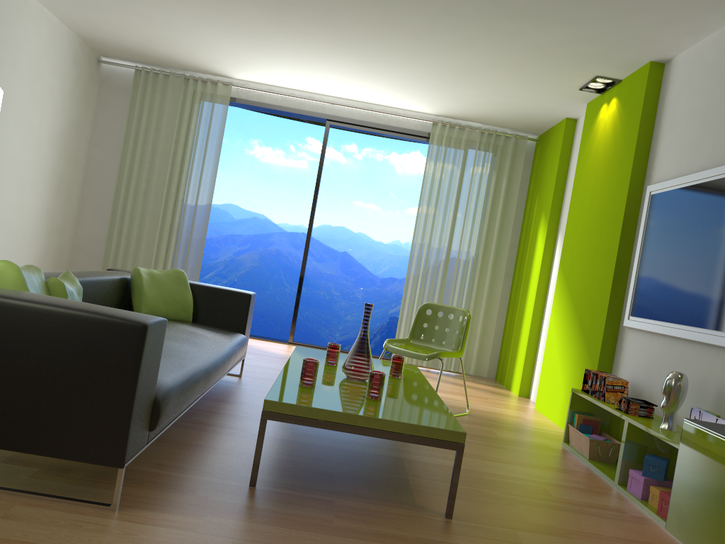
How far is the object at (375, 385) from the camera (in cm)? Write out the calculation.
Endpoints: (378, 370), (373, 399)
True span ≈ 13.4 cm
Span in the image = √((378 - 373)² + (399 - 370)²) = 29 px
Focal length ≈ 630 px
Distance from the camera = focal length × true span / span in the image = 630 × 13.4 / 29 = 291.1 cm
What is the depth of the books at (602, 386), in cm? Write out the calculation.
Endpoints: (582, 382), (628, 392)
True span ≈ 29.1 cm
Span in the image = √((628 - 582)² + (392 - 382)²) = 47 px
Distance from the camera = focal length × true span / span in the image = 630 × 29.1 / 47 = 390.1 cm
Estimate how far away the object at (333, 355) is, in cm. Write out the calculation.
Endpoints: (334, 342), (330, 365)
True span ≈ 13.3 cm
Span in the image = √((334 - 330)² + (365 - 342)²) = 23 px
Distance from the camera = focal length × true span / span in the image = 630 × 13.3 / 23 = 364.3 cm
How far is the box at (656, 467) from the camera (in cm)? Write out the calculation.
Endpoints: (643, 464), (667, 470)
True span ≈ 12.6 cm
Span in the image = √((667 - 643)² + (470 - 464)²) = 25 px
Distance from the camera = focal length × true span / span in the image = 630 × 12.6 / 25 = 317.5 cm
